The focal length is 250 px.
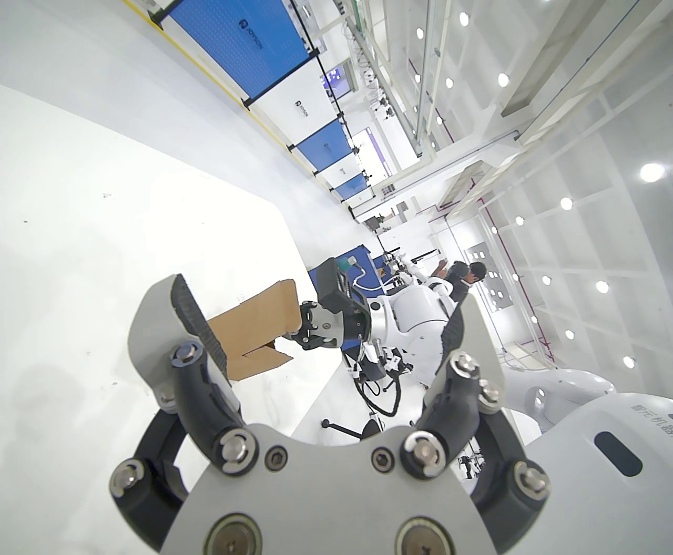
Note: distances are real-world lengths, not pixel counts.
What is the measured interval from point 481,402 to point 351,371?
289.7cm

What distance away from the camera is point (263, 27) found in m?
2.529

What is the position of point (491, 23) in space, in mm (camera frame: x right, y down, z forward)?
(2692, -4281, 3687)

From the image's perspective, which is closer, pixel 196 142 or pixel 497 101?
pixel 196 142

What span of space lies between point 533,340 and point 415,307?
8.453m

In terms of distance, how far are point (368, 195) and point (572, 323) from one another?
5800 millimetres

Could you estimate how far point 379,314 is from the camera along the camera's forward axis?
0.372 m

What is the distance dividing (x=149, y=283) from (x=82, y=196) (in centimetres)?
13.4

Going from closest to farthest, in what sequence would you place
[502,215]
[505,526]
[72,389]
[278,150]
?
1. [505,526]
2. [72,389]
3. [278,150]
4. [502,215]

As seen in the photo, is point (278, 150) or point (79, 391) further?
point (278, 150)

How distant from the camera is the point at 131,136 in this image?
53.85 inches

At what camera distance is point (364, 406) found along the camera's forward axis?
2.729 meters

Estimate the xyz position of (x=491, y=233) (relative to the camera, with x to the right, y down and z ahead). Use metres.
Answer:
(4.603, -1.434, 6.915)

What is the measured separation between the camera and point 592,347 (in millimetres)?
5126

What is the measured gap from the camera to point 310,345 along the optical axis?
37.0 centimetres

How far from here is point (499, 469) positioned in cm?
6.7

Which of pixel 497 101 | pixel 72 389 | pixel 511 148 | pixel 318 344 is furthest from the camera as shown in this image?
pixel 511 148

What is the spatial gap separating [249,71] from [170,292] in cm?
398.1

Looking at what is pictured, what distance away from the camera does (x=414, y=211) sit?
7.371 metres

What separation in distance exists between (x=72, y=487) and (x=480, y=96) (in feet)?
22.817

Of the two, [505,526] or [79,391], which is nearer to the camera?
[505,526]

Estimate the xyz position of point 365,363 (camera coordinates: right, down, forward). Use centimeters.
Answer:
(40.7, 86.3, 272.0)

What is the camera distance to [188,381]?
0.067m
